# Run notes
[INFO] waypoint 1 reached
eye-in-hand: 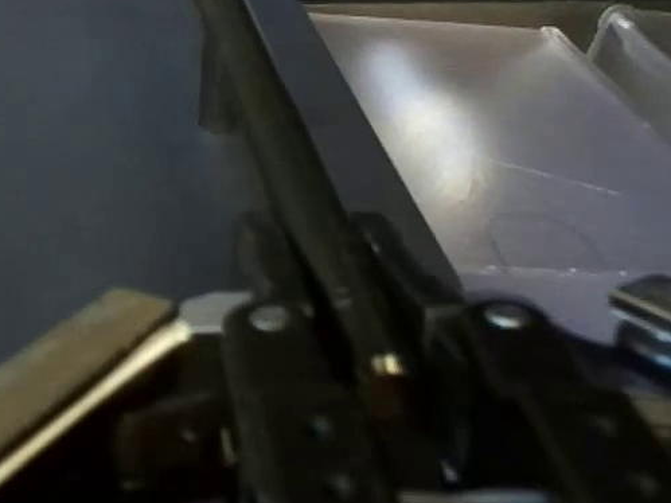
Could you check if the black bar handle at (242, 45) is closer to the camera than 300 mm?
Yes
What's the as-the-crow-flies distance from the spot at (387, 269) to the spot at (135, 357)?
48 mm
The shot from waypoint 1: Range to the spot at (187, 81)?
258 mm
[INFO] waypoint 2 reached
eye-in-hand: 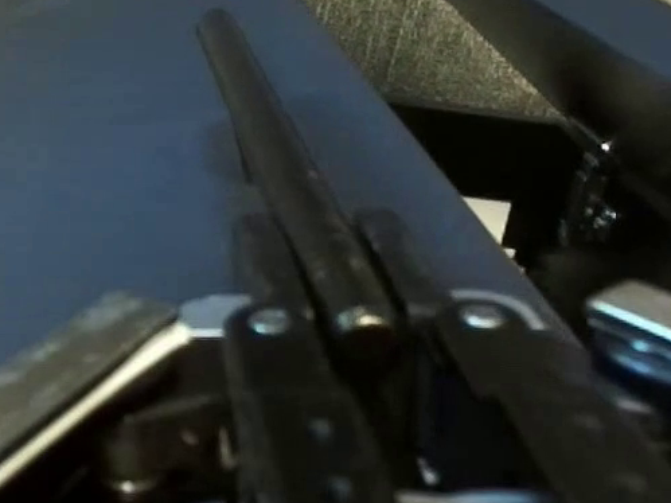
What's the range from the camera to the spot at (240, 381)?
112 mm
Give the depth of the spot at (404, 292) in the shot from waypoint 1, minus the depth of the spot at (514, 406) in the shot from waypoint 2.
37 mm
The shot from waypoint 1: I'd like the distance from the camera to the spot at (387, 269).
150 mm
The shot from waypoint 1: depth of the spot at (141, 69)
261 mm
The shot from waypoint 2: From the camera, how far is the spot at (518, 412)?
106 mm
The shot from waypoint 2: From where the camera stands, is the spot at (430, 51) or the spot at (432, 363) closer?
The spot at (432, 363)
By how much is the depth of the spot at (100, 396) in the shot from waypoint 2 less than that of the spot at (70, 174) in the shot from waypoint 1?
111 mm
